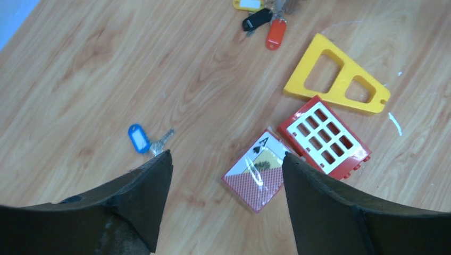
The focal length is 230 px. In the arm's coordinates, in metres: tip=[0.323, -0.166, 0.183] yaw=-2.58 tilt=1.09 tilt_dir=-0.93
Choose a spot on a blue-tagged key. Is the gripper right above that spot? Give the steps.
Blue-tagged key: pixel (138, 137)
Going straight down, the gripper lands at: (244, 166)
Gap right in the image: about -0.154 m
Gap up in the image: about 0.040 m
Image right, in the arm's axes = (cos(yaw), sin(yaw)) = (cos(-2.58), sin(-2.58)) = (-0.846, -0.533)
Image up, in the arm's axes = (-sin(yaw), cos(yaw)) = (0.533, -0.846)
Move = gap right * image right + gap up * image up = -0.154 * (-0.846, -0.533) + 0.040 * (0.533, -0.846) = (0.152, 0.048) m
New position = tip + move = (0.323, -0.166) + (0.152, 0.048) = (0.475, -0.118) m
Distance to move = sqrt(0.152^2 + 0.048^2) = 0.159 m
Lined up (within 0.02 m)? 0.159 >= 0.02, so no
